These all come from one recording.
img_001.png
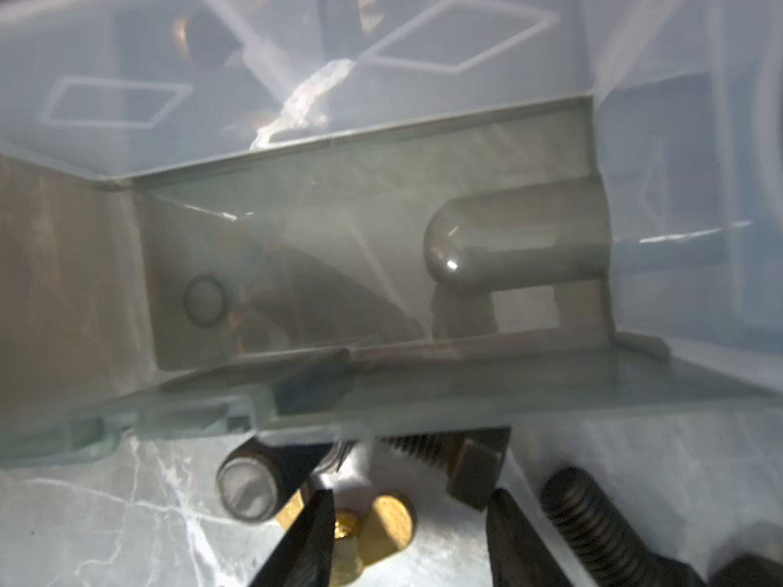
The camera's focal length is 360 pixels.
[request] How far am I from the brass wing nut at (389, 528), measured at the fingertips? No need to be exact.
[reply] 0.02m.
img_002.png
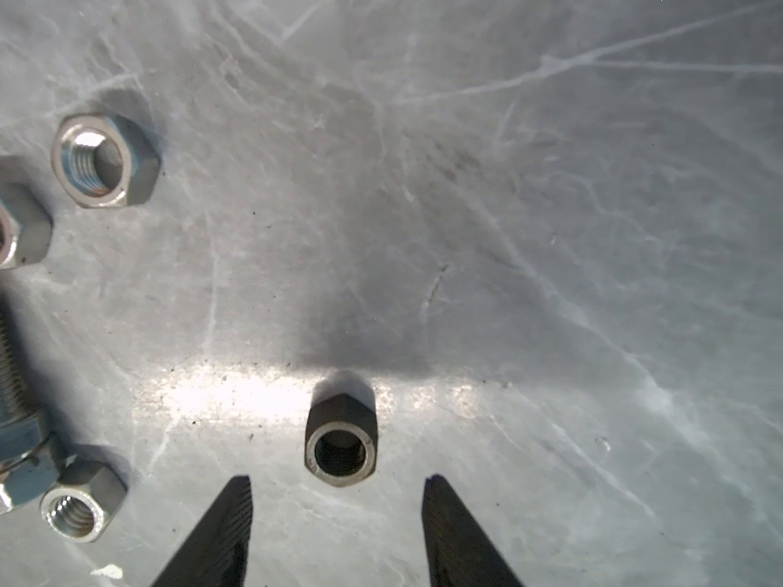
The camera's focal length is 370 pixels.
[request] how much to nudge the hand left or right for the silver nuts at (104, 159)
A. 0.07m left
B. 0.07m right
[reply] A.
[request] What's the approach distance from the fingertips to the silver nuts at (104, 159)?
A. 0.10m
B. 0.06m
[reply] B.
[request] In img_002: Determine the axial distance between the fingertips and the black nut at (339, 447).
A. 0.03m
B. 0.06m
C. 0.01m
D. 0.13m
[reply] A.
